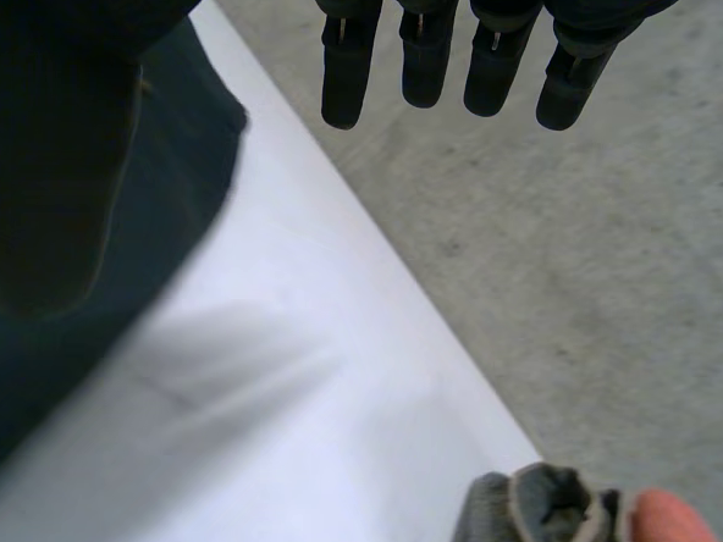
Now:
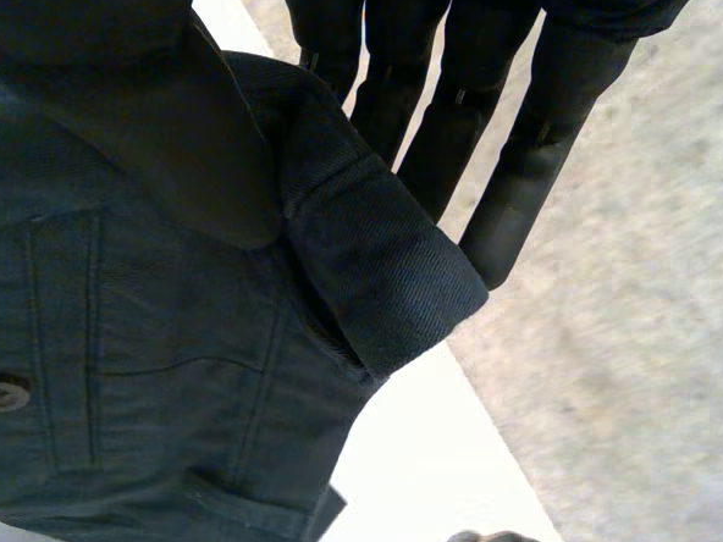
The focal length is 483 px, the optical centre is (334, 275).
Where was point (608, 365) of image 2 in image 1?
[597, 304]
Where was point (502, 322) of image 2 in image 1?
[488, 272]
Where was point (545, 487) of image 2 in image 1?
[542, 434]
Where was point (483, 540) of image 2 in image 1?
[513, 477]
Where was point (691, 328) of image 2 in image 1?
[677, 257]
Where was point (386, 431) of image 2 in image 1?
[395, 380]
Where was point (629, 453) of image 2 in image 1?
[624, 389]
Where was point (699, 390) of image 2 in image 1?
[687, 317]
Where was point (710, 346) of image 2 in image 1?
[695, 272]
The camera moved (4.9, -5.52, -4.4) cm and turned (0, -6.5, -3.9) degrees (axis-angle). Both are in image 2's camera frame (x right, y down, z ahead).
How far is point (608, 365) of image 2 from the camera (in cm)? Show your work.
Match in image 1: (597, 304)
Lens distortion: small
Without the rotation = (597, 304) rotated by (0, 6.5, 3.9) degrees = (670, 327)
Shift in x = 670 - 608 = 62 px
Pixels from centre = 670 - 334 = 336 px
Depth = (focal length * move right - pixels from centre * move ahead) / shift = (483 * 4.9 - 336 * (-4.4)) / 62 = (2366.7 - (-1478.4)) / 62 = 3845.1 / 62 = 62.0 cm
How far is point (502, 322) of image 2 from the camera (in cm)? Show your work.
Match in image 1: (488, 272)
Lens distortion: small
Without the rotation = (488, 272) rotated by (0, 6.5, 3.9) degrees = (551, 285)
Shift in x = 551 - 502 = 49 px
Pixels from centre = 551 - 334 = 217 px
Depth = (focal length * move right - pixels from centre * move ahead) / shift = (483 * 4.9 - 217 * (-4.4)) / 49 = (2366.7 - (-954.8)) / 49 = 3321.5 / 49 = 67.8 cm
